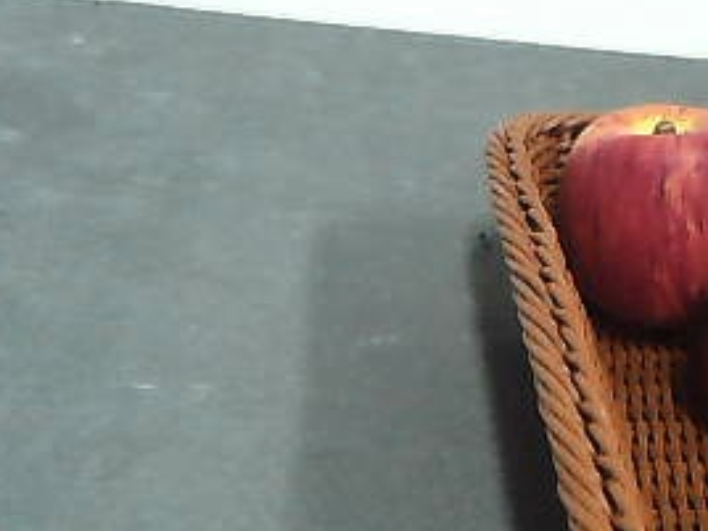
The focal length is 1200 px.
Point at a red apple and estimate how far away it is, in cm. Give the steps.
Position in the image: (664, 202)
Opposite edges: (665, 104), (665, 326)
Size in pixels = 326 - 104 = 222 px
Physical size ~ 7.3 cm
Depth = focal length * physical size / size in pixels = 1200 * 7.3 / 222 = 39.5 cm
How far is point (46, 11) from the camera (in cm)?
67.4
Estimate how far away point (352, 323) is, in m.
0.415
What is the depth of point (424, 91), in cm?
62.7
